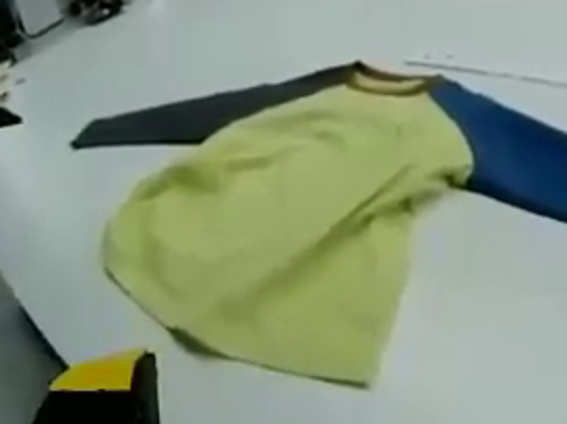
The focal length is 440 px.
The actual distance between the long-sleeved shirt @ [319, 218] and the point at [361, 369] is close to one hundred forty-nine millimetres.
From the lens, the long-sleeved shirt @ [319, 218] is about three hundred eighty-six millimetres away.
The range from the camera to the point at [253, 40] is eight hundred twenty-eight millimetres.
